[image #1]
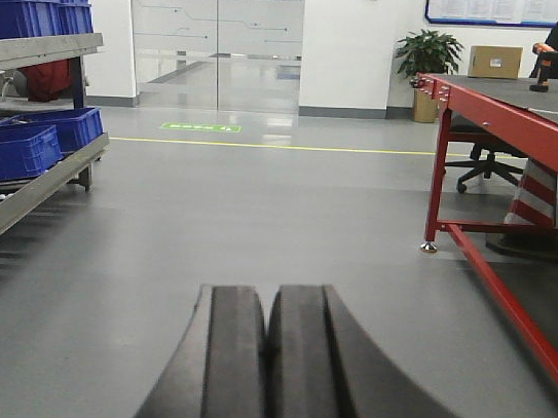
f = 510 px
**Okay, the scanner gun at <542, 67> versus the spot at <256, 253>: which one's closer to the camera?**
The scanner gun at <542, 67>

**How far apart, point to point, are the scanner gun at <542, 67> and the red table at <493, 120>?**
1.3 ft

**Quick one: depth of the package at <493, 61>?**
8.0 ft

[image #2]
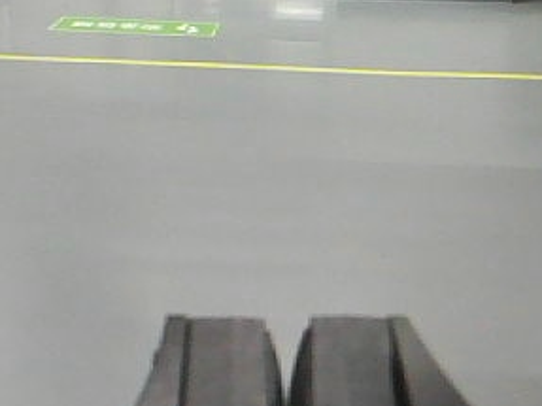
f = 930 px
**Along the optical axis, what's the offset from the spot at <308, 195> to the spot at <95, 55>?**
4.0 ft

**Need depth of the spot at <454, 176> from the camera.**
8.6 ft

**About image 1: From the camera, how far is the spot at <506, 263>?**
7.5 ft

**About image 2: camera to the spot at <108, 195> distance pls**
8.1 ft

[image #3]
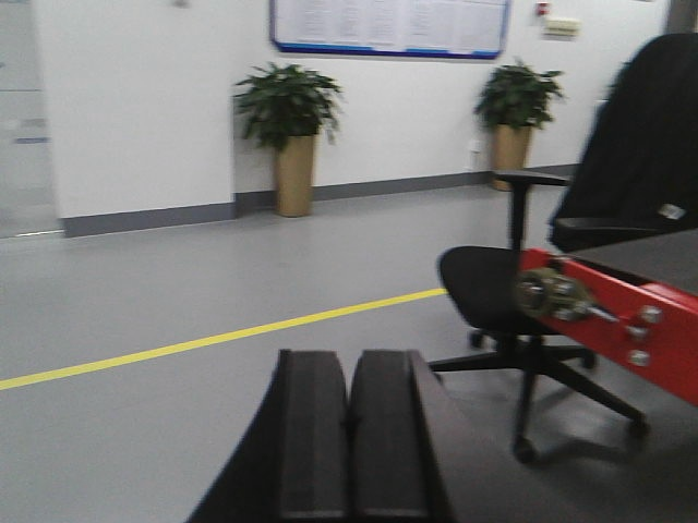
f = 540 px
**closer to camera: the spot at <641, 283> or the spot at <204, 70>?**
The spot at <641, 283>

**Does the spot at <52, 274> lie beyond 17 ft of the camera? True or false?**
False

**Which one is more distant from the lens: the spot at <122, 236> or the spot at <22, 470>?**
The spot at <122, 236>

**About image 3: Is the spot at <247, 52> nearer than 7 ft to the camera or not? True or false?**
False

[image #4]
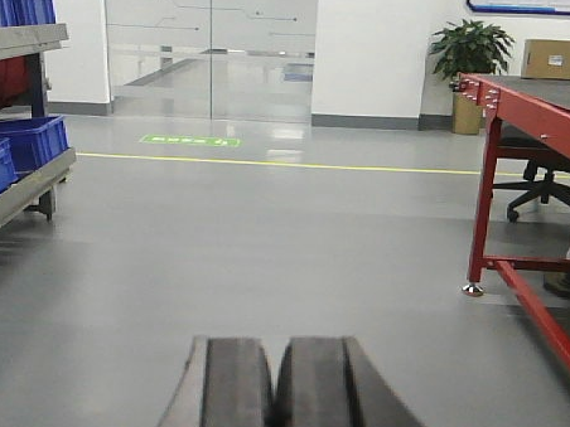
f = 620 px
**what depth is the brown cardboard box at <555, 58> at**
8.1 ft

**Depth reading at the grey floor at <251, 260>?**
8.4 ft

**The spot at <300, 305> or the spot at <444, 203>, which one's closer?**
The spot at <300, 305>

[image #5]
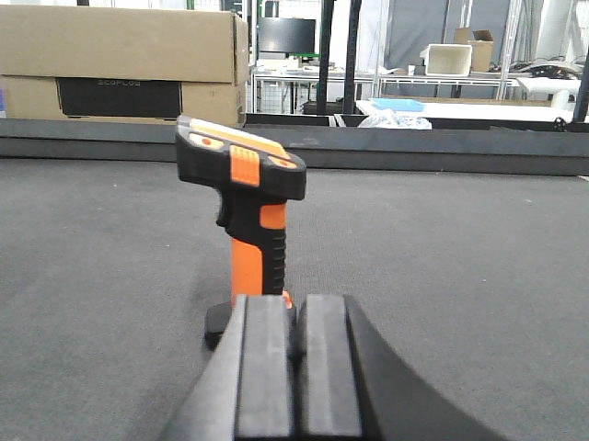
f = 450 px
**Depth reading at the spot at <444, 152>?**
3.0 ft

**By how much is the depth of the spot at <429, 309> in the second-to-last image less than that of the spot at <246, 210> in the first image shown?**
1.9 ft

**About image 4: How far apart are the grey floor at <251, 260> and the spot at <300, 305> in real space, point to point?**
1.4 ft

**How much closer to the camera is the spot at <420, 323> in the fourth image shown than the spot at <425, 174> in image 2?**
1.7 ft

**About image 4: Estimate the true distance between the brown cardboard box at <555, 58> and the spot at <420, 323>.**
3.9 ft

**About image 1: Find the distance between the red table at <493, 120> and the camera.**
5.6 ft

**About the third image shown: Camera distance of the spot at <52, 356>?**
6.1 ft

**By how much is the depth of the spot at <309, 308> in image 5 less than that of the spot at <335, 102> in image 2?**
10.3 ft

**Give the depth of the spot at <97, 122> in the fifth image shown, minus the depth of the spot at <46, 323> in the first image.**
-2.6 ft

